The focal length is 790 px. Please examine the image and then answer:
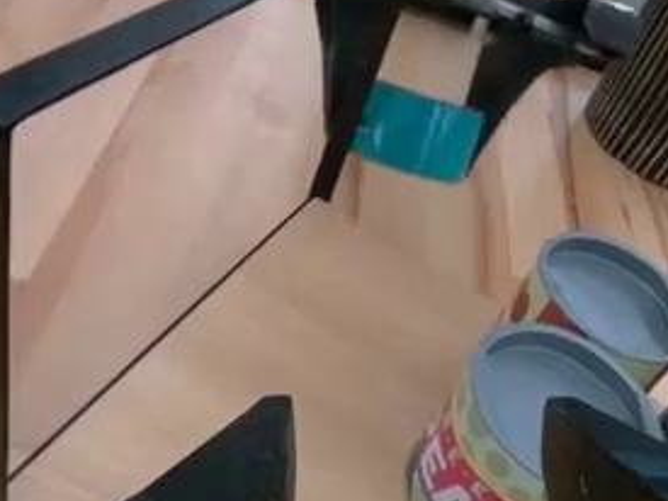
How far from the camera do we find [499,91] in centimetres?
36.5

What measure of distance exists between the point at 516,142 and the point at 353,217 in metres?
0.17

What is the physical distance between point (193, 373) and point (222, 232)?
130 mm

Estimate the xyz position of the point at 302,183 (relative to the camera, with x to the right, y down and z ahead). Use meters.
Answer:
(-0.017, -0.036, 0.439)

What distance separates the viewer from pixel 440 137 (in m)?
0.33

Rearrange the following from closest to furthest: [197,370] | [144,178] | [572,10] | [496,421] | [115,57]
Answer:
[115,57]
[496,421]
[197,370]
[572,10]
[144,178]

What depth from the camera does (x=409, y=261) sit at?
35.7 centimetres

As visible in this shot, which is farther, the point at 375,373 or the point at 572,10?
the point at 572,10

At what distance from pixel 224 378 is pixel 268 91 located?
0.27 metres

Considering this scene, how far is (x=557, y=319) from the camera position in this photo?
0.27 meters

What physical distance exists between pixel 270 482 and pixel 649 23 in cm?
53.8

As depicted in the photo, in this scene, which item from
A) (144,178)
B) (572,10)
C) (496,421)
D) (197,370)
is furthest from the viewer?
(144,178)

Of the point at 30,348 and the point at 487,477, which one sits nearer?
the point at 487,477

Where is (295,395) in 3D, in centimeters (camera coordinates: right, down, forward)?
(-1.4, 5.2, 27.9)

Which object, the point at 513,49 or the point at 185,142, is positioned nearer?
the point at 513,49

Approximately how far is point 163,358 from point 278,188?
17.4 centimetres

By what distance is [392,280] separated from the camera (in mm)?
343

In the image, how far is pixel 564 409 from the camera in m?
0.10

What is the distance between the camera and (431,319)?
0.33 meters

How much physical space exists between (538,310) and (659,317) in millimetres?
47

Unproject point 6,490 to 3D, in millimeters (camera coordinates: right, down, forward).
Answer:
(-90, 66, 215)

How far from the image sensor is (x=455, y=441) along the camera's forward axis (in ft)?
0.76

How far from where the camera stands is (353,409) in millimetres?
283
